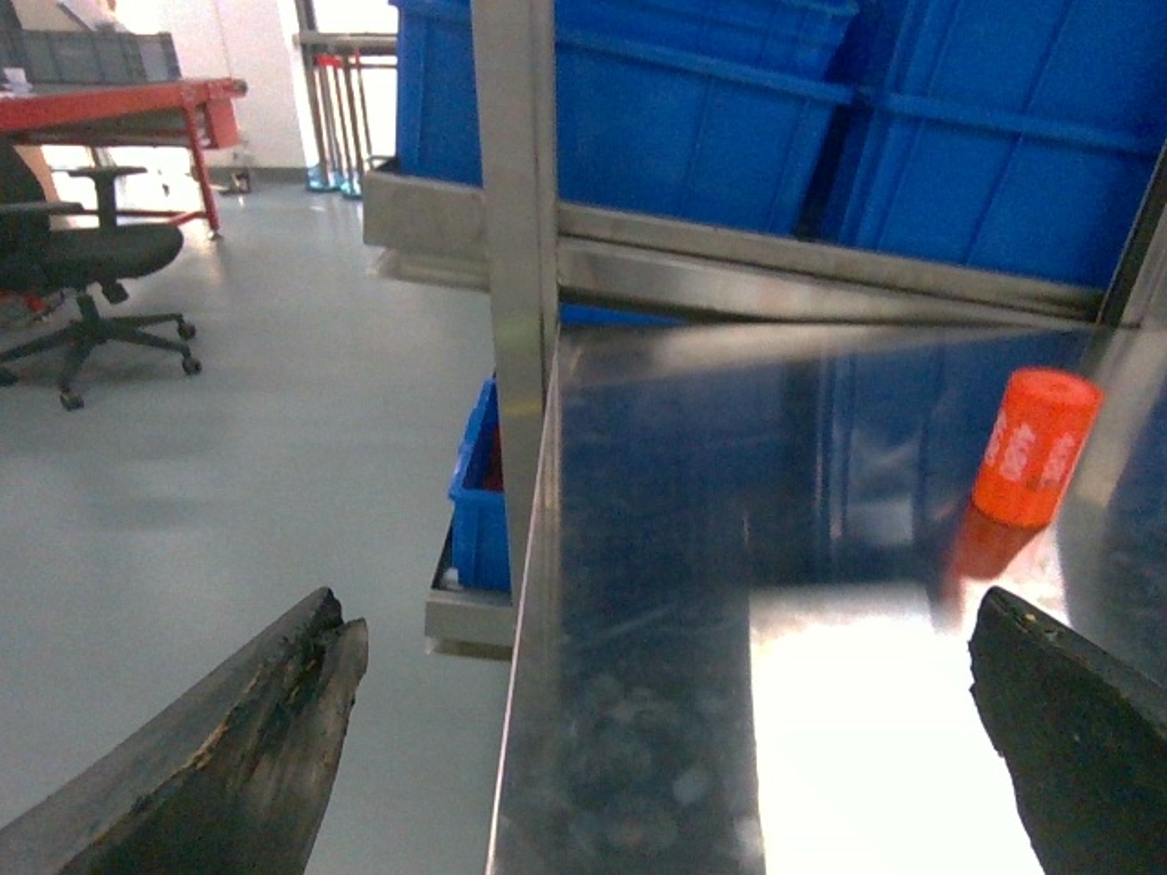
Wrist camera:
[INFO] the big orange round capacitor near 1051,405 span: 0.092 m
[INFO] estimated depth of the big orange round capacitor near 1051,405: 0.395 m
